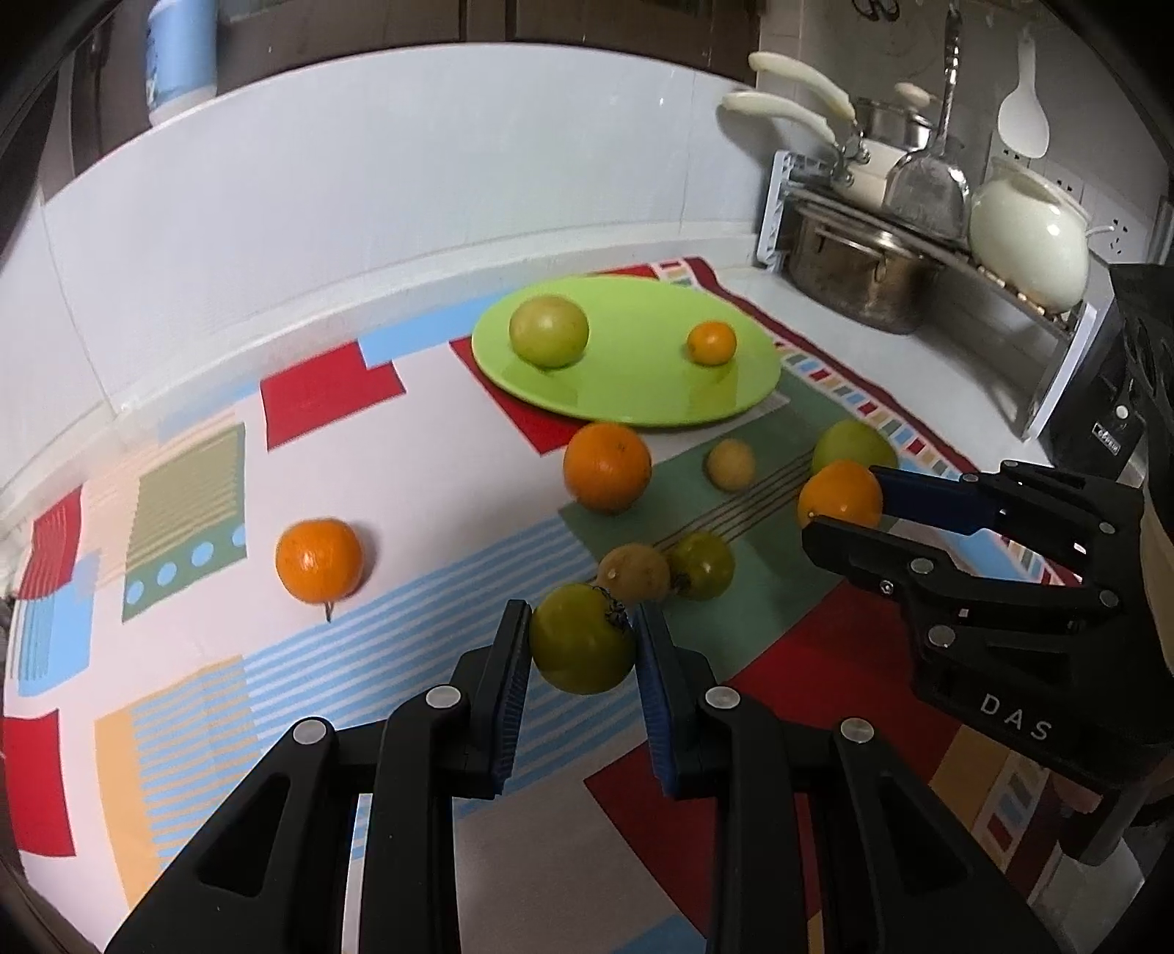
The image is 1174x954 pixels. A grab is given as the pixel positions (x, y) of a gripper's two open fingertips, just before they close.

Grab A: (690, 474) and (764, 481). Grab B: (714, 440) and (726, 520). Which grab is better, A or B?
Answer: A

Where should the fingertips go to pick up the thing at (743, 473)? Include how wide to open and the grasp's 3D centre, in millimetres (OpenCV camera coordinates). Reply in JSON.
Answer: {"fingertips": [[686, 462], [769, 493]], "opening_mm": 47, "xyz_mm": [76, -11, 227]}

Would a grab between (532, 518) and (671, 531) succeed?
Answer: No

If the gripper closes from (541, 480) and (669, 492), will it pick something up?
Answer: Yes

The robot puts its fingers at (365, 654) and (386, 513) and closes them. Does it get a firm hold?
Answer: No

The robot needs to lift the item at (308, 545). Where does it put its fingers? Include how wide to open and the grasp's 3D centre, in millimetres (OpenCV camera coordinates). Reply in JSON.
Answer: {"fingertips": [[266, 605], [401, 548]], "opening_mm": 71, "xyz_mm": [-110, 35, 174]}

